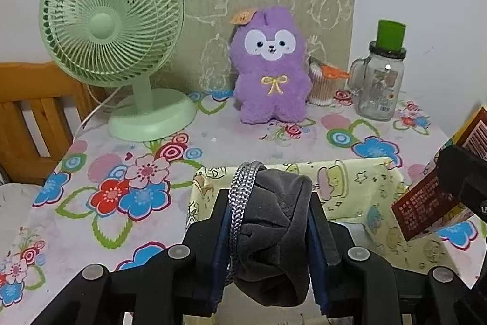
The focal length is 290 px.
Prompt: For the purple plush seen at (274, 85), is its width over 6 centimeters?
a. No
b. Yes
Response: b. Yes

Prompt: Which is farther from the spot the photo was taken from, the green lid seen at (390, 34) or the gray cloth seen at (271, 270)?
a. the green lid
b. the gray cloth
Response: a. the green lid

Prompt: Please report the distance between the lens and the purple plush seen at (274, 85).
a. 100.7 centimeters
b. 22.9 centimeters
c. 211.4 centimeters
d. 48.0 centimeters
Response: d. 48.0 centimeters

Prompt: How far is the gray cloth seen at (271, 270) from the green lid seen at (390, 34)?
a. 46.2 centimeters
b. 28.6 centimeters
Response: a. 46.2 centimeters

